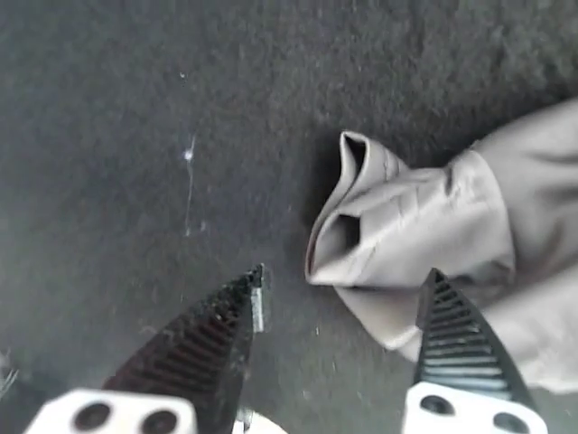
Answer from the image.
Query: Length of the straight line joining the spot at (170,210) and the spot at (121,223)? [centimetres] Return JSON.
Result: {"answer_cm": 2.6}
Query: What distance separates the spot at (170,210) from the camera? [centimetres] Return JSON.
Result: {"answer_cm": 19.8}
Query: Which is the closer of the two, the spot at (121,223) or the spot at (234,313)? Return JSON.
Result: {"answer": "spot at (234,313)"}
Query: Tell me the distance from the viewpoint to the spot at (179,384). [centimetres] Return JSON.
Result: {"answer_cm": 8.4}
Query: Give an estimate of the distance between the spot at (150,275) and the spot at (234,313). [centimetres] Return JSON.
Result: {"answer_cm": 12.0}
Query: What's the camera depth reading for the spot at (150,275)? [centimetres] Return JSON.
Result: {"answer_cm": 21.6}
